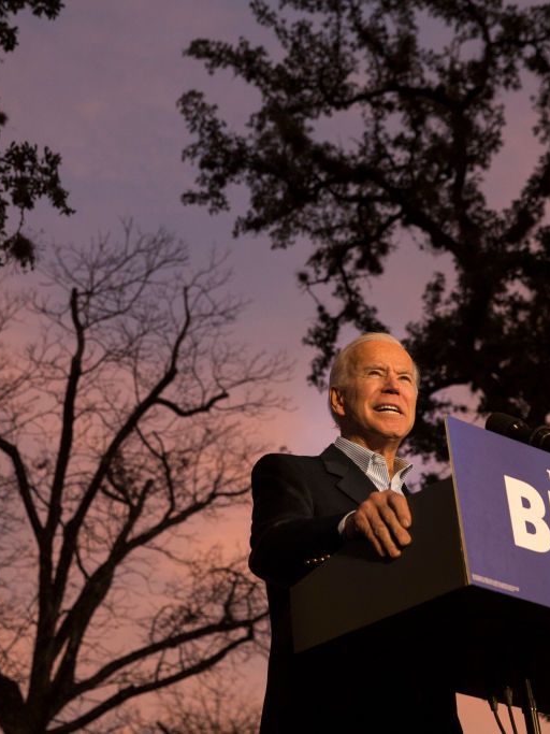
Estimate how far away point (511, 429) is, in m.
2.192
